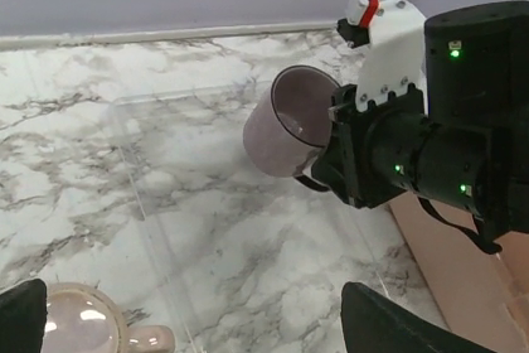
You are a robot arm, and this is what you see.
[request] Would turning the camera left swing it away from or toward the handle?
[reply] Toward
[request] To place a caption next to the handle inside the gap between the handle and the gripper, should it sit to the right or left of the handle?
[reply] Right
[request] Would cropping away the right half of the photo leave the mug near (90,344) in it?
[reply] Yes
